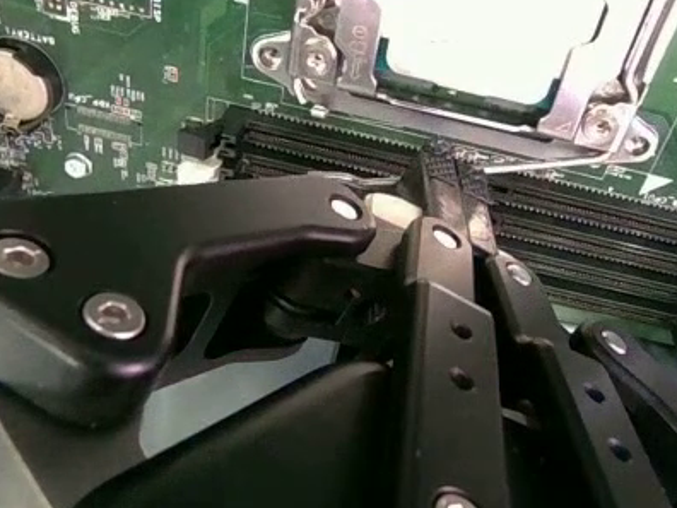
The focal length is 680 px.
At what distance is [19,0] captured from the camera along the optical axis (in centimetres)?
17.2

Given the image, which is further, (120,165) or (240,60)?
(120,165)

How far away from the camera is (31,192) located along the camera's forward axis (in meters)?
0.209

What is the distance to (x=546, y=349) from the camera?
9.8cm

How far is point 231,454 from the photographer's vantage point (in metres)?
0.069

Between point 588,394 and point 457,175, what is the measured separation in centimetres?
6.7

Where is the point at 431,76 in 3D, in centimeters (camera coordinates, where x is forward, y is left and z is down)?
(15.5, -2.2, -4.1)

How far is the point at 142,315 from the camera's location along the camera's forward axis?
0.245 ft

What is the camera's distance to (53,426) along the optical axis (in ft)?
0.235

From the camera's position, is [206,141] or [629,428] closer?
[629,428]

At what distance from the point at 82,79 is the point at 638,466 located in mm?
162

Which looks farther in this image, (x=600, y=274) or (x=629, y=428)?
(x=600, y=274)

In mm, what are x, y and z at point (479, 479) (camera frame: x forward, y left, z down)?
(68, -14, 23)

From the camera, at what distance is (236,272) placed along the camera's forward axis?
0.096m

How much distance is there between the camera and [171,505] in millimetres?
62

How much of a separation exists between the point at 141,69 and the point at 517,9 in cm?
9.6

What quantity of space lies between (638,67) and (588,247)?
53 millimetres

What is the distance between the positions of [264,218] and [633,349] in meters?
0.068

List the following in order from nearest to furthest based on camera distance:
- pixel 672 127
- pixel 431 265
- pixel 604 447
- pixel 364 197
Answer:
pixel 604 447 < pixel 431 265 < pixel 364 197 < pixel 672 127

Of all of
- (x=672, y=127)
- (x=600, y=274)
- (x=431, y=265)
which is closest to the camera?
(x=431, y=265)

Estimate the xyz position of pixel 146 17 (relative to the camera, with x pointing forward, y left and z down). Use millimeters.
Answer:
(168, 47, -58)

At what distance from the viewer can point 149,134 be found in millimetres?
189
